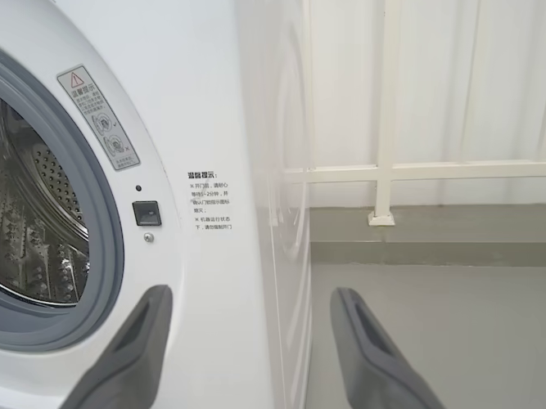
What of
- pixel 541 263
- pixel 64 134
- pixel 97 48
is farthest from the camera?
pixel 541 263

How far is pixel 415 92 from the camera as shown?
120.4 cm

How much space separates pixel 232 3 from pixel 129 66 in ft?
0.263

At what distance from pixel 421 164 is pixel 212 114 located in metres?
1.055

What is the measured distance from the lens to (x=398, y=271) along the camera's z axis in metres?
1.148

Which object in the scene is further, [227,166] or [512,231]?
[512,231]

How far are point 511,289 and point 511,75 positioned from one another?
553 mm

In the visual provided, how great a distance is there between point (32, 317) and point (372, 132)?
103.1cm

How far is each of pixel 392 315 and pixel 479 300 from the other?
21.6 cm

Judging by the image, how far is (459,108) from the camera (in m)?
1.196

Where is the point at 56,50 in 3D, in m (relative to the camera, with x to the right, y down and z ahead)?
(-0.161, -0.114, 0.302)

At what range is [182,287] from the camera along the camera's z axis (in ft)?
1.104

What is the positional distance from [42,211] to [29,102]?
20.98 inches

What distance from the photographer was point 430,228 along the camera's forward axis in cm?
122.4

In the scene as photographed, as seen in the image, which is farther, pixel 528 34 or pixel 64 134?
pixel 528 34

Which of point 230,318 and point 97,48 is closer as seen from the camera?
point 97,48

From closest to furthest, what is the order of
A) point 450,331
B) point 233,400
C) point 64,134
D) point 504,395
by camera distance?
point 64,134 < point 233,400 < point 504,395 < point 450,331

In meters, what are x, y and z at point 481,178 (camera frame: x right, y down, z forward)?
(0.580, -0.068, 1.201)

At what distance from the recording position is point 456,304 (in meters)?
0.974

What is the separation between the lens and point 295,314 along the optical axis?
0.534 meters

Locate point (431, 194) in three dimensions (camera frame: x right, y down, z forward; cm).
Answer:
(50.6, -2.9, 136.7)

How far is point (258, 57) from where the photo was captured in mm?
298

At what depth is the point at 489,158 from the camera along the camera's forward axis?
1.226m
